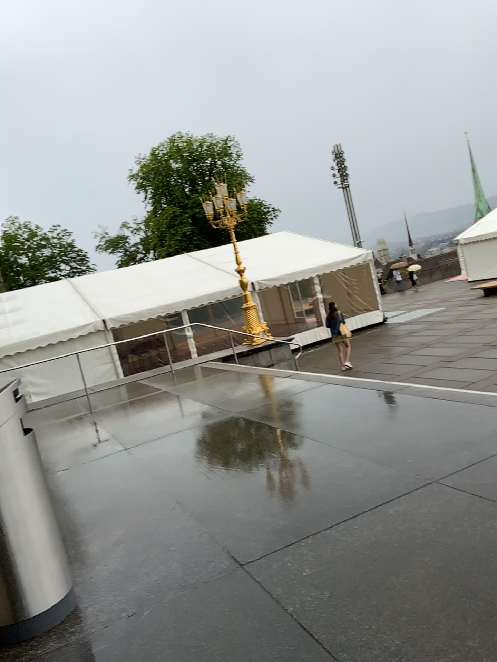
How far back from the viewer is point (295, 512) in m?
3.54

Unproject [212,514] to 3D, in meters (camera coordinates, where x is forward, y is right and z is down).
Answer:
(3.76, -0.25, 1.26)

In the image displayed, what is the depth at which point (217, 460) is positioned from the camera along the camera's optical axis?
15.7 ft

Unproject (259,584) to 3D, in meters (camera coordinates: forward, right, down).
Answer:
(2.79, 0.05, 1.29)

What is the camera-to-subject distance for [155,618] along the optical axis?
2.71 meters

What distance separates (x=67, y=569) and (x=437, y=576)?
211cm

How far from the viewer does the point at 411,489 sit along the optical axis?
3.51m

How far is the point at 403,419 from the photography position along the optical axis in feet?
16.3

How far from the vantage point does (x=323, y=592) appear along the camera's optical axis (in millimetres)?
2596

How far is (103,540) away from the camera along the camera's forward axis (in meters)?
3.69

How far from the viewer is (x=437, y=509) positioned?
3.15 metres

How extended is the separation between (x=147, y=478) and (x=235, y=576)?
1.97m

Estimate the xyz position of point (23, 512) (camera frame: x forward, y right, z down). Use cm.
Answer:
(276, -113, 91)

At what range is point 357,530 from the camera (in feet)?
10.2
